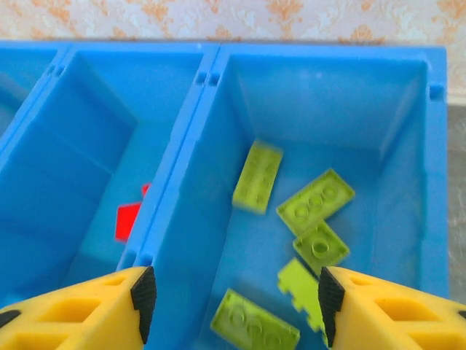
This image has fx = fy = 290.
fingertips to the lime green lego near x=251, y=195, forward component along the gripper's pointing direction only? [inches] approximately 6.2 inches
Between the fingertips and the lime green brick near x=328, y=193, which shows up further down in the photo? the fingertips
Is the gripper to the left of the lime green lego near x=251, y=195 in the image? yes
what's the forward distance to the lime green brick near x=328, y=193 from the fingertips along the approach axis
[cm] approximately 15.1 centimeters
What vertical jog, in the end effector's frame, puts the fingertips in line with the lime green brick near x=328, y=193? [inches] down by 2.2 inches
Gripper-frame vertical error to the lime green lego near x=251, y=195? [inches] down by 2.4 inches
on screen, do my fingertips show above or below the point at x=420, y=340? above
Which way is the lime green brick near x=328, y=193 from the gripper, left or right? right
